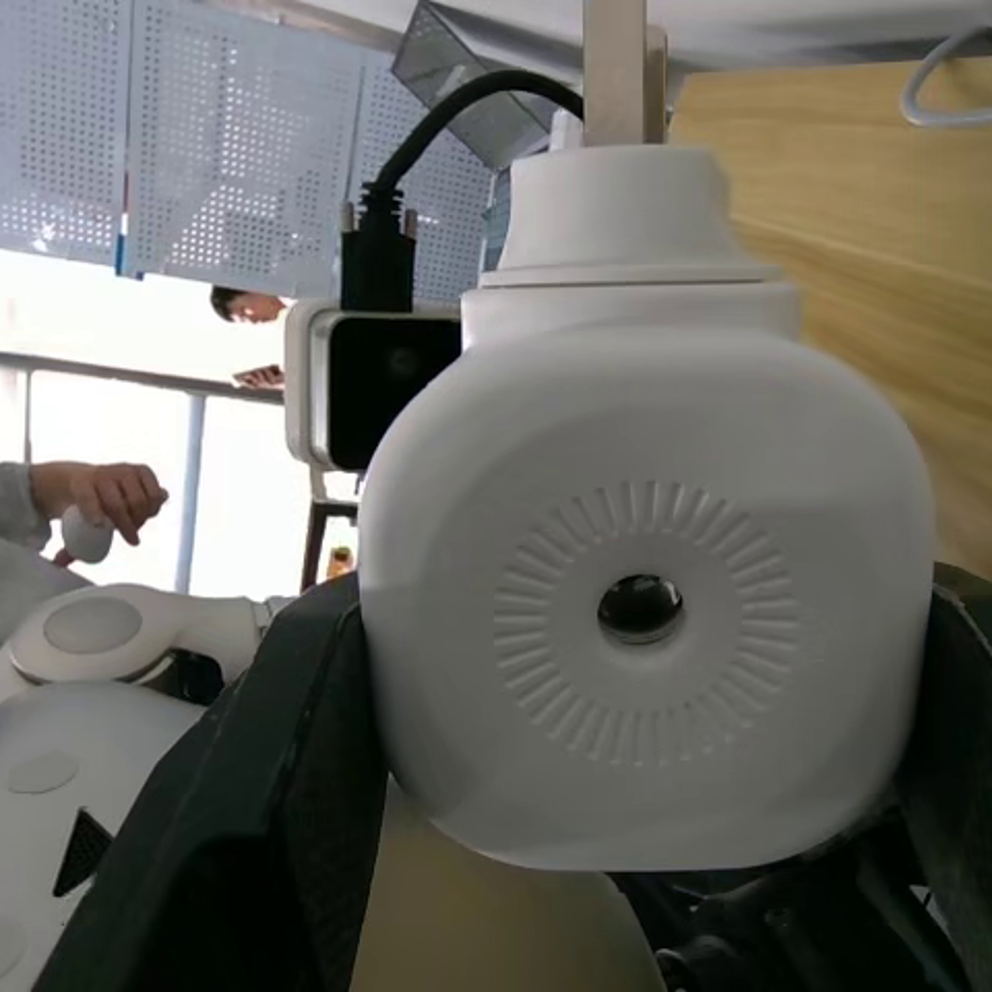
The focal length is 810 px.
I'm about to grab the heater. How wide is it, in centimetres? Approximately 5.4 cm.
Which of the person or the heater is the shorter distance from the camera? That would be the heater.
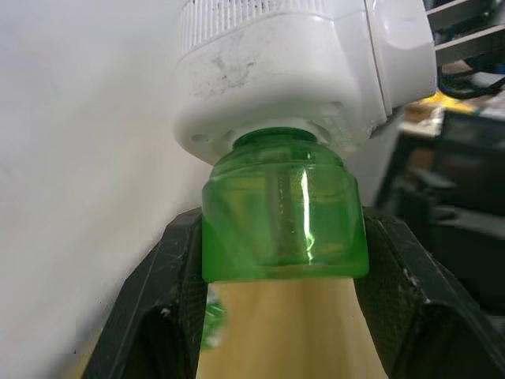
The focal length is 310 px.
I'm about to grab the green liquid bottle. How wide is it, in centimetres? Approximately 3.8 cm.
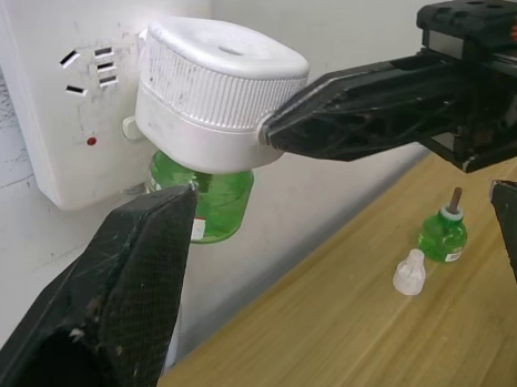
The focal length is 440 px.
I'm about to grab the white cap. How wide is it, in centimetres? Approximately 2.5 cm.
